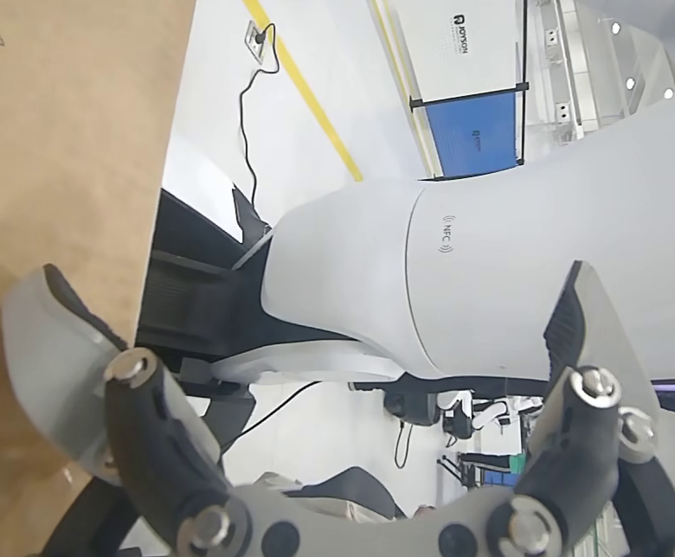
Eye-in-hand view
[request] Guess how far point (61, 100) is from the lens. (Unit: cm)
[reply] Roughly 10.3 cm from the viewpoint.
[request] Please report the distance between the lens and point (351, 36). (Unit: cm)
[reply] About 255.2 cm from the camera.
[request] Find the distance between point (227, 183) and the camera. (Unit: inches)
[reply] Its depth is about 34.1 in.
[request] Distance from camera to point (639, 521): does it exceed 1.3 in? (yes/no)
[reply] Yes.
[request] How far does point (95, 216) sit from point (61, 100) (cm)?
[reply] Around 3.1 cm, point to point.
